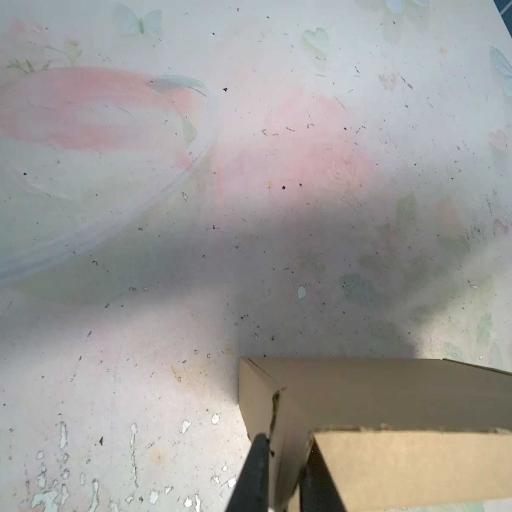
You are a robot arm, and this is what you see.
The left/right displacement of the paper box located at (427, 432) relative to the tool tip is 48 mm to the right.
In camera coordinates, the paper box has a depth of 92 mm.
